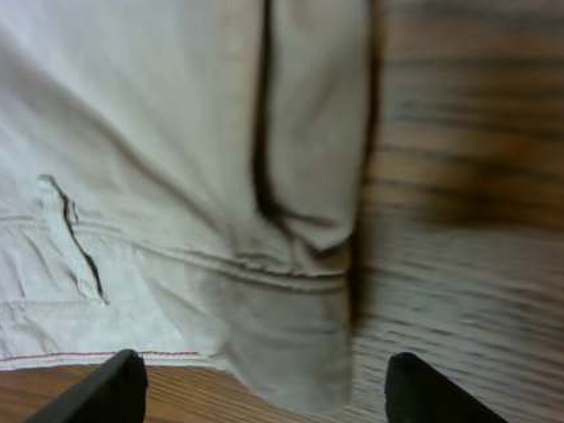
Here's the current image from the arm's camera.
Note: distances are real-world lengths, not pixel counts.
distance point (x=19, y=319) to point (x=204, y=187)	14 cm
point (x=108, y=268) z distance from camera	17 cm
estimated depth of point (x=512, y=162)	11 cm
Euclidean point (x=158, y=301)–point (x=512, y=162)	13 cm
